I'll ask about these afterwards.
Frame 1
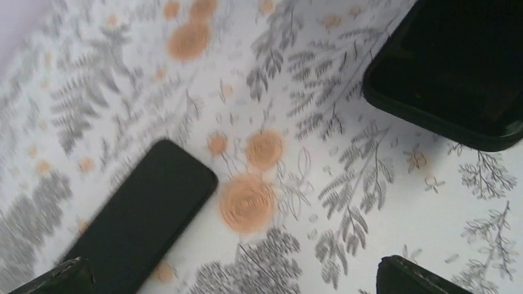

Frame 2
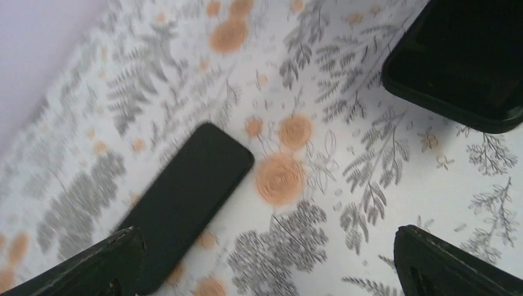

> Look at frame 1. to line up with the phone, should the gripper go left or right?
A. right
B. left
B
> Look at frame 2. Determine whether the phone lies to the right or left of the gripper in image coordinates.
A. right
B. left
B
